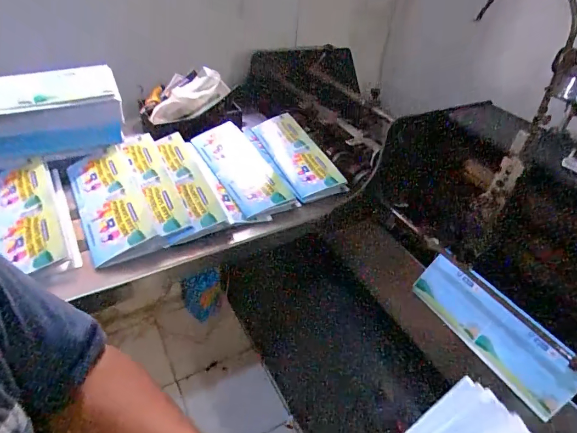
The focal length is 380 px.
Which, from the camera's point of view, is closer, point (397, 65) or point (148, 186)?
point (148, 186)

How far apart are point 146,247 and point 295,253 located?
0.27 metres

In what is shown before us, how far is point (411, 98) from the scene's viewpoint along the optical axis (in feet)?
3.18

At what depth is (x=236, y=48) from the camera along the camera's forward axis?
120.1 centimetres

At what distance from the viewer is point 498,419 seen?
214 millimetres

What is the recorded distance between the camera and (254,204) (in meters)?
0.76

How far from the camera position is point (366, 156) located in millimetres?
862

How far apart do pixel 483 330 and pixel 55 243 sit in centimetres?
77.0

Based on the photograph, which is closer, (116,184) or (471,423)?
(471,423)

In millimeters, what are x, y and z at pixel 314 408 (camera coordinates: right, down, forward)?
(50, 363, 730)

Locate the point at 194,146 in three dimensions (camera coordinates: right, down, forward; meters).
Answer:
(-0.227, -0.171, 0.930)

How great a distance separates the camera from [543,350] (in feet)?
2.09

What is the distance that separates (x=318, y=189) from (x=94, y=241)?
436 mm

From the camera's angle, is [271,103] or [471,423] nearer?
[471,423]

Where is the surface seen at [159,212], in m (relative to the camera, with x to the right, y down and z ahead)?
(-0.234, -0.007, 0.702)

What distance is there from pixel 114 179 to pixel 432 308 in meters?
0.71

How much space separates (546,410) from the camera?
0.64 m

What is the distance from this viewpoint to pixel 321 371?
0.74 meters

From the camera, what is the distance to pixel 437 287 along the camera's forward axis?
2.529ft

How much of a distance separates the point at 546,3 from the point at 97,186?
3.183 feet

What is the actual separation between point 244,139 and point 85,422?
2.422ft

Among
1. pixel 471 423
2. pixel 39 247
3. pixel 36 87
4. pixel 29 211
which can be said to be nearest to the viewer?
pixel 471 423

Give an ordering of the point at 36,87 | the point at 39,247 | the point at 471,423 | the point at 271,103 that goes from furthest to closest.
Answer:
the point at 271,103
the point at 36,87
the point at 39,247
the point at 471,423
